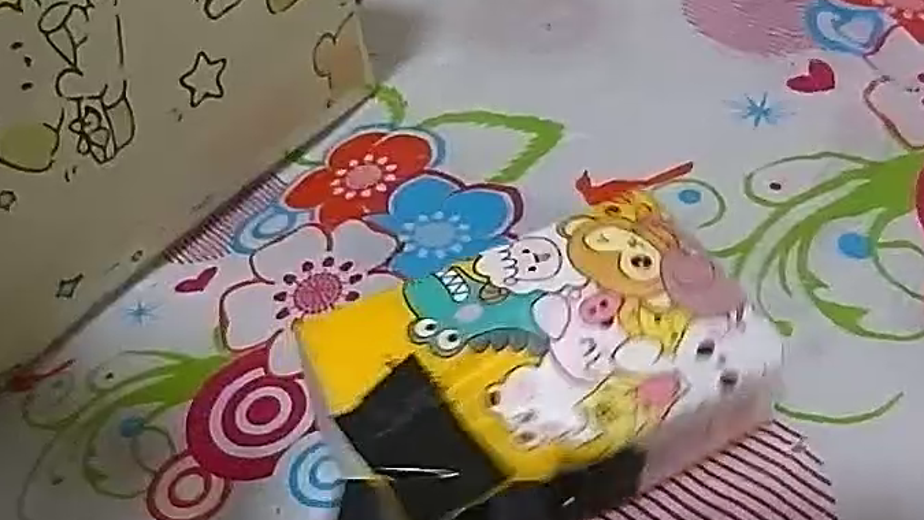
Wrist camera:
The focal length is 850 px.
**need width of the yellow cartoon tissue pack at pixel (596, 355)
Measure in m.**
Approximately 0.051 metres.

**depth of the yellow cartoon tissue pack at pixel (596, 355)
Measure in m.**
Approximately 0.137 metres.

